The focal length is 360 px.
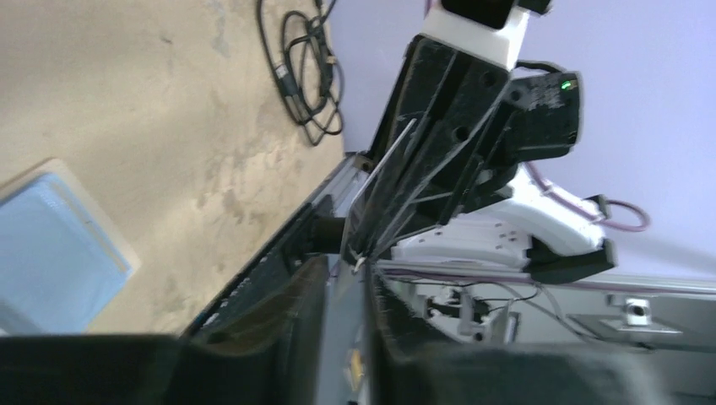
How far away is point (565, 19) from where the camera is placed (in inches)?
24.57

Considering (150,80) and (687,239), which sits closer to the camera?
(150,80)

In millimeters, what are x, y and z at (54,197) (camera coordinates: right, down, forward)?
(-202, -6, 234)

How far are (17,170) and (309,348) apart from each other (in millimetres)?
232

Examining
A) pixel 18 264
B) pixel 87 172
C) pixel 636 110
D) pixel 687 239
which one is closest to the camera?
pixel 18 264

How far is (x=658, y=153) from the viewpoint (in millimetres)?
666

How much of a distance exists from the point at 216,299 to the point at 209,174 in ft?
0.448

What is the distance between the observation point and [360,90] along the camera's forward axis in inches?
30.85

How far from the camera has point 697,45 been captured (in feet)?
1.926

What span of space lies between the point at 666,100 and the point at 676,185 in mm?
165

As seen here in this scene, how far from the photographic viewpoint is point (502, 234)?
504mm

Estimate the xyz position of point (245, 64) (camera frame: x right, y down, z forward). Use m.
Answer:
(-0.142, -0.170, 0.433)

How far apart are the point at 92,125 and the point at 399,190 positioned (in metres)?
0.231

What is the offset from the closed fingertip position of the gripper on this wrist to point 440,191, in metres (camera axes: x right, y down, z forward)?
(0.054, -0.033, 0.071)

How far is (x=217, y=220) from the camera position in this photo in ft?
1.293

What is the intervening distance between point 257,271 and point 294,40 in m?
0.321

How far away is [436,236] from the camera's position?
53.0 cm

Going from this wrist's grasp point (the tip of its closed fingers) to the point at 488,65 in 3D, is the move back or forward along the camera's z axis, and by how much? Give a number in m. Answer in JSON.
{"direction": "forward", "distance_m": 0.041}

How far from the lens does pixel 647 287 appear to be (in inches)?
28.84

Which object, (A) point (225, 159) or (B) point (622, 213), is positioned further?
(B) point (622, 213)

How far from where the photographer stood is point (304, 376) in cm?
9.2

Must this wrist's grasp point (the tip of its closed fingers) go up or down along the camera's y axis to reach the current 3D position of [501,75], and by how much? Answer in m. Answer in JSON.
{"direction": "up", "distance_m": 0.093}

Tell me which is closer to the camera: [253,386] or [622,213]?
[253,386]

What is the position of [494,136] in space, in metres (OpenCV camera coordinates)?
(0.081, -0.043, 0.226)

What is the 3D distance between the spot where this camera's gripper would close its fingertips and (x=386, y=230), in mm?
34

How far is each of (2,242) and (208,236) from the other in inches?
6.96

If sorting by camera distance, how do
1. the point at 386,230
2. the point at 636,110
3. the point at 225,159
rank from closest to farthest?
1. the point at 386,230
2. the point at 225,159
3. the point at 636,110
